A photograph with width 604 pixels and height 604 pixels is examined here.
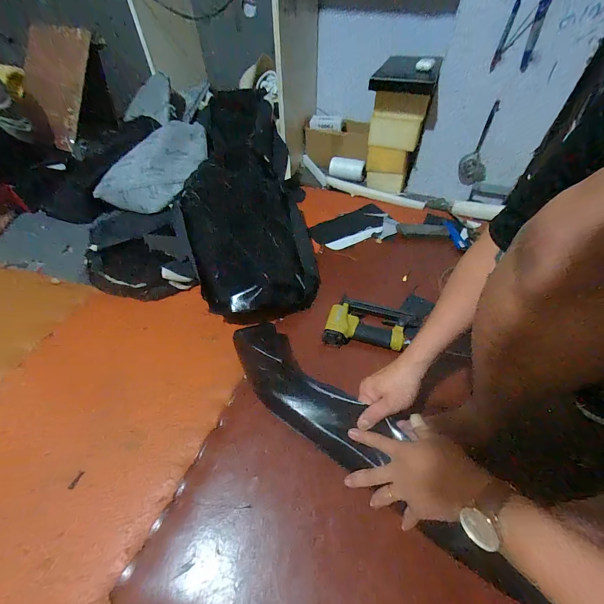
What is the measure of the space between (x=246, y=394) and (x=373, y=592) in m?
0.338

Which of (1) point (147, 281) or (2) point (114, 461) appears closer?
(2) point (114, 461)

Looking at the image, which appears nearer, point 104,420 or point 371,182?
point 104,420

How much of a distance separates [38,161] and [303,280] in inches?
39.17

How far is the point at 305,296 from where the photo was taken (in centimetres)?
69.7

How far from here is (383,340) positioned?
2.010ft

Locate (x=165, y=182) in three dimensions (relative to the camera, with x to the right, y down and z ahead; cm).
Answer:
(-41.7, -36.6, 87.1)

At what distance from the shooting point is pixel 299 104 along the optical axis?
3.853 ft

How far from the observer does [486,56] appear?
2.573 ft

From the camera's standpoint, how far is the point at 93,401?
0.551m

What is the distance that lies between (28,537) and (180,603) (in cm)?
25.2

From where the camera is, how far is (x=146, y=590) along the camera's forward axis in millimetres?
384

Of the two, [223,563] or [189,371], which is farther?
[189,371]

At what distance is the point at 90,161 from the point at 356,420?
1.244 metres

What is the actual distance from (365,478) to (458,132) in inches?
38.94

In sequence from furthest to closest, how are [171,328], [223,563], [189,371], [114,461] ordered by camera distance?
[171,328] > [189,371] > [114,461] > [223,563]

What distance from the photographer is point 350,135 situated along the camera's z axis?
1.065m

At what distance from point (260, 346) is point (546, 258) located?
49.3 cm

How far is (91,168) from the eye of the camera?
1.038 m

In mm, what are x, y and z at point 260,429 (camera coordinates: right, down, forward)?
(-76, 232, 519)

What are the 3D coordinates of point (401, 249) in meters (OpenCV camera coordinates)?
(0.294, -0.155, 0.841)

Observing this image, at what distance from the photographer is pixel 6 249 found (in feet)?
2.819

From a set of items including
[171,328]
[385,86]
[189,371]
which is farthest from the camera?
[385,86]
